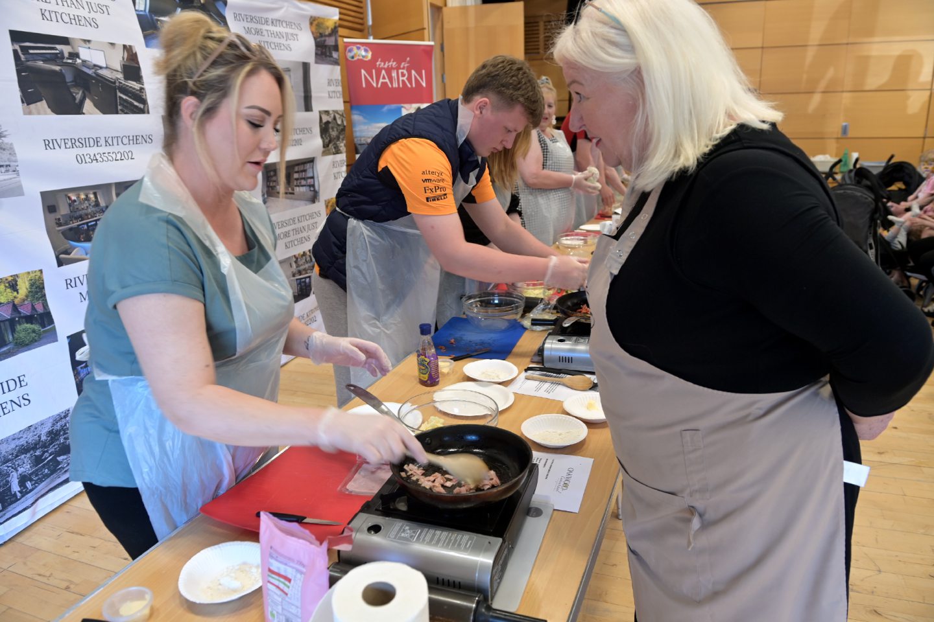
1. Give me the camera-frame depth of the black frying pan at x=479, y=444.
150 centimeters
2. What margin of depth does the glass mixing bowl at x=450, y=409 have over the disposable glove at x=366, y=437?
48 centimeters
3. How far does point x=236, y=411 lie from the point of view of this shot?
132 centimeters
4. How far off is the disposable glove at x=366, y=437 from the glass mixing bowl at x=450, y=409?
50 centimeters
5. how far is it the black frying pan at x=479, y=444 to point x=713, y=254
60 centimeters
